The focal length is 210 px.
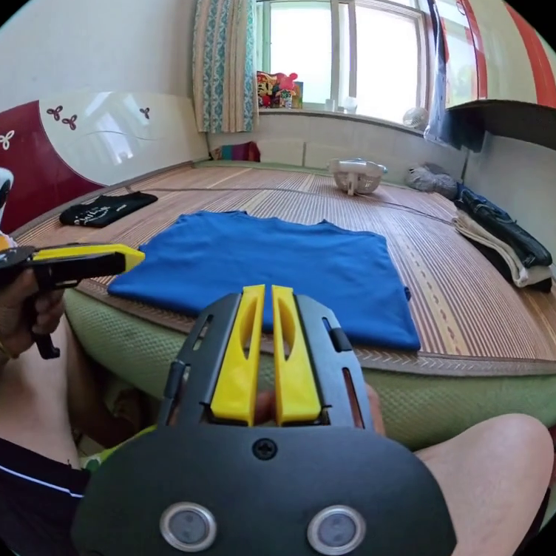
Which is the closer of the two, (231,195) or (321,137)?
(231,195)

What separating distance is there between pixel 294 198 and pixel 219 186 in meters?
0.513

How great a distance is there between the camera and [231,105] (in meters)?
1.814

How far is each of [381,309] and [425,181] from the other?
7.369ft

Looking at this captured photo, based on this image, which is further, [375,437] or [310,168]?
[310,168]

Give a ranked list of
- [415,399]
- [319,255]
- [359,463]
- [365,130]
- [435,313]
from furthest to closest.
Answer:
1. [365,130]
2. [319,255]
3. [435,313]
4. [415,399]
5. [359,463]

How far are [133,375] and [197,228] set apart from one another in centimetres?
40.7

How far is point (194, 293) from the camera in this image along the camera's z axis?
0.350 m

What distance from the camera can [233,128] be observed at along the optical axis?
198.8 cm

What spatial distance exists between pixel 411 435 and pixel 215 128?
282.7 cm

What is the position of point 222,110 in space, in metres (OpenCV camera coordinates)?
(-0.593, -1.916, 1.864)

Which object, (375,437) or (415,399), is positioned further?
(415,399)

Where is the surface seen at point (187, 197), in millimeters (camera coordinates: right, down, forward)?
(-438, -400, 918)

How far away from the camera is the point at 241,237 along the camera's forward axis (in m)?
0.522

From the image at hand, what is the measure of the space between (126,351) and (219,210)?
574 mm

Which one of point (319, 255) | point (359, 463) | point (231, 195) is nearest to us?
point (359, 463)

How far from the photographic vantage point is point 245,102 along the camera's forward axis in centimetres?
178.9

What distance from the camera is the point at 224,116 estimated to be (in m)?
1.908

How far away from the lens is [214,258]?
1.462 ft

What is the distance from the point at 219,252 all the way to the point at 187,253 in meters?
0.078

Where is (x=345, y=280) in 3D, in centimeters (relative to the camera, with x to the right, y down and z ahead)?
(13.4, 0.4, 39.9)

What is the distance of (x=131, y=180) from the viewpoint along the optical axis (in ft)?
4.195

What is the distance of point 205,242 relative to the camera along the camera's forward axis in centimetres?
49.5
